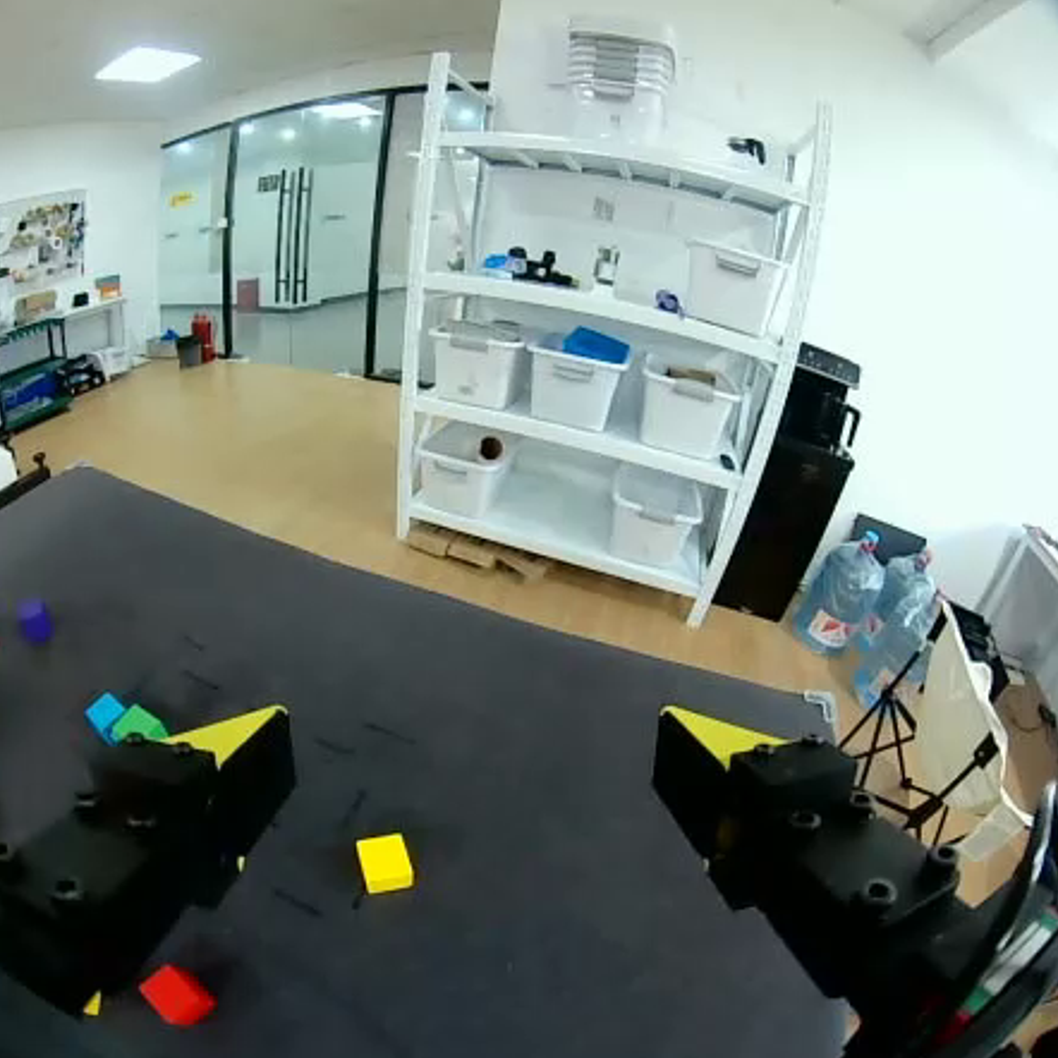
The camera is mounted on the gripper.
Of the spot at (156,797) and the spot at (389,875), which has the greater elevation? The spot at (156,797).
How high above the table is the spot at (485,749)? About 0 mm.
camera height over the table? About 349 mm.
